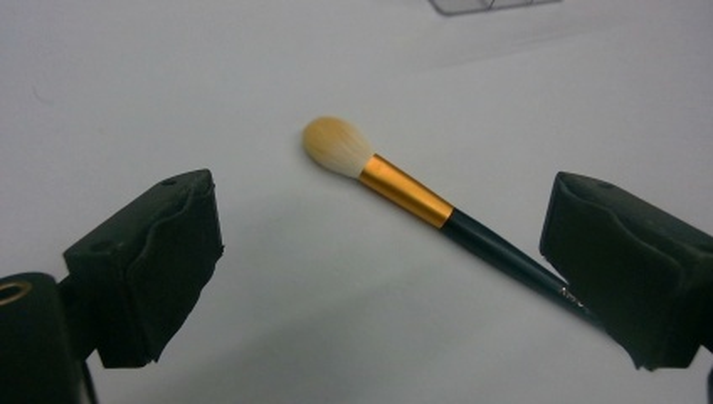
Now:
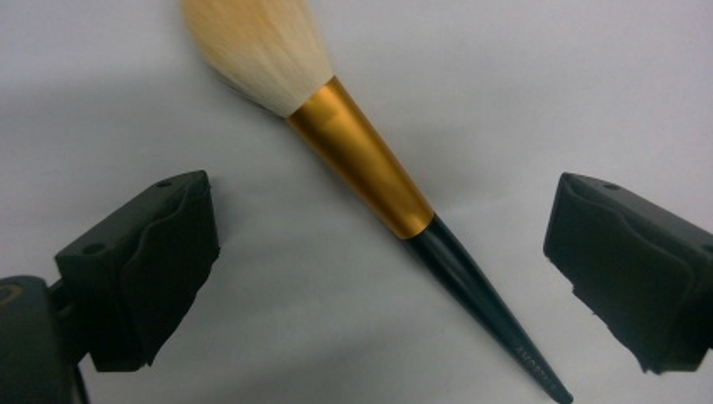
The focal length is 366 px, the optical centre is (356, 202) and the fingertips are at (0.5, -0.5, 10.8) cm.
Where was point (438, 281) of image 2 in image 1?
[470, 253]
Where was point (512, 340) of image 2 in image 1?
[550, 284]
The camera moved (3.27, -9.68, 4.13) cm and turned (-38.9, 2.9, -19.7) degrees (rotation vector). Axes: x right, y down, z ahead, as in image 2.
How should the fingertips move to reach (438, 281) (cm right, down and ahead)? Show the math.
Match in image 1: (470, 253)
Lens distortion: small
Without the rotation = (470, 253) rotated by (38.9, -2.9, 19.7) degrees = (482, 29)
Parallax in y = 29 - 281 = -252 px
Pixels from centre = 29 - 202 = -173 px
Depth = (focal length * move down - pixels from centre * move ahead) / parallax = (366 * (-9.68) - (-173) * 4.13) / (-252) = (-3542.88 - (-714.49)) / (-252) = -2828.39 / (-252) = 11.2 cm
Right of the camera = (x - centre x) * depth / focal length = (438 - 356) * 11.2 / 366 = 2.5 cm
Down from the camera = (y - centre y) * depth / focal length = (281 - 202) * 11.2 / 366 = 2.4 cm
From the fingertips = (right, down, depth) - fingertips = (2.5, 2.4, 11.2) - (0.5, -0.5, 10.8) = (2.0, 2.9, 0.4) cm
If I closed now, would that point be between the fingertips? no
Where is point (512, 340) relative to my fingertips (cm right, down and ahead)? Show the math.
Match in image 1: (550, 284)
Lens distortion: small
Without the rotation = (550, 284) rotated by (38.9, -2.9, 19.7) degrees = (536, 90)
Parallax in y = 90 - 340 = -250 px
Pixels from centre = 90 - 202 = -112 px
Depth = (focal length * move down - pixels from centre * move ahead) / parallax = (366 * (-9.68) - (-112) * 4.13) / (-250) = (-3542.88 - (-462.56)) / (-250) = -3080.32 / (-250) = 12.3 cm
Right of the camera = (x - centre x) * depth / focal length = (512 - 356) * 12.3 / 366 = 5.2 cm
Down from the camera = (y - centre y) * depth / focal length = (340 - 202) * 12.3 / 366 = 4.6 cm
From the fingertips = (right, down, depth) - fingertips = (5.2, 4.6, 12.3) - (0.5, -0.5, 10.8) = (4.7, 5.1, 1.5) cm
If I closed now, would that point be between the fingertips? no
